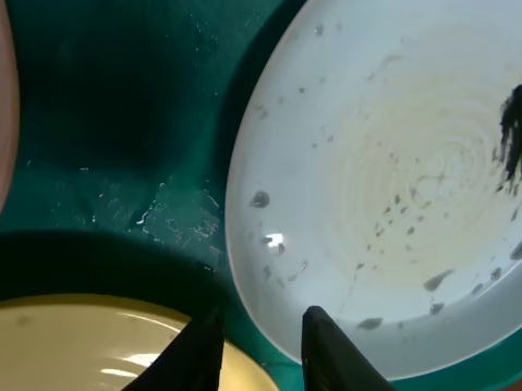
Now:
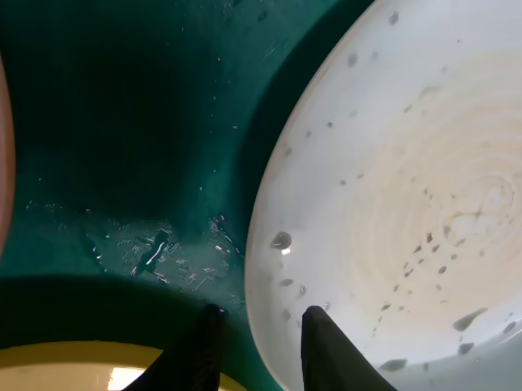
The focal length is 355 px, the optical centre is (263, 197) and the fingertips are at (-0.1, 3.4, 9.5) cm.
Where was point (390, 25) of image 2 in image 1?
out of view
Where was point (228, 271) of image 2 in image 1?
[211, 229]
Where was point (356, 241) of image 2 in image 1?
[330, 201]
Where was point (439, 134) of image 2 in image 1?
[402, 101]
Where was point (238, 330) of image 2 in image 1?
[223, 286]
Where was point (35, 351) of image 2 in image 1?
[33, 300]
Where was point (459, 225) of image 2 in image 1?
[424, 188]
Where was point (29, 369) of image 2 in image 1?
[28, 314]
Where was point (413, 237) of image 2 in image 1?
[382, 199]
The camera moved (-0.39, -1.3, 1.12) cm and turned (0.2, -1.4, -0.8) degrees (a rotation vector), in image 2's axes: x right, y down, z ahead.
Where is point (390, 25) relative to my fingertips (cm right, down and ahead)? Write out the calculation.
Match in image 1: out of view, so can't triangulate
Depth by eye ≈ 9.4 cm
Right of the camera = (x - centre x) · depth / focal length = (390 - 263) · 9.4 / 355 = 3.4 cm
Down from the camera = (y - centre y) · depth / focal length = (25 - 197) · 9.4 / 355 = -4.6 cm
From the fingertips = (right, down, depth) - fingertips = (3.4, -4.6, 9.4) - (-0.1, 3.4, 9.5) = (3.5, -8.0, -0.1) cm
Is that point where the fingertips would close? no
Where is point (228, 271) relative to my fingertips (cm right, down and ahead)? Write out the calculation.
Match in image 1: (211, 229)
Lens distortion: small
Corrected for the turn = (211, 229) rotated by (-0.2, 1.4, 0.8) degrees = (219, 229)
Disparity in y = 229 - 271 = -42 px
Pixels from centre = 229 - 197 = 32 px
Depth = (focal length · move down - pixels from centre · move ahead) / disparity = (355 · (-1.3) - 32 · 1.12) / (-42) = (-461.5 - 35.84) / (-42) = -497.34 / (-42) = 11.8 cm
Right of the camera = (x - centre x) · depth / focal length = (228 - 263) · 11.8 / 355 = -1.2 cm
Down from the camera = (y - centre y) · depth / focal length = (271 - 197) · 11.8 / 355 = 2.5 cm
From the fingertips = (right, down, depth) - fingertips = (-1.2, 2.5, 11.8) - (-0.1, 3.4, 9.5) = (-1.1, -0.9, 2.3) cm
Is that point where the fingertips would close? no
